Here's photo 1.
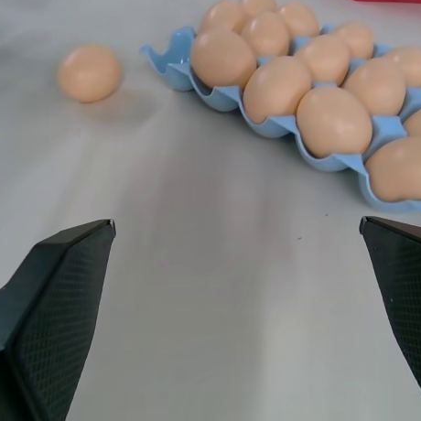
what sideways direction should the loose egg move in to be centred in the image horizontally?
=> right
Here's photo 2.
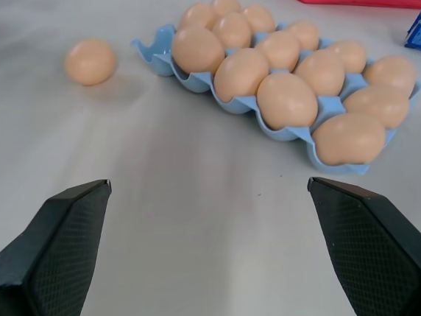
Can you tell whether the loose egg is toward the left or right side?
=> left
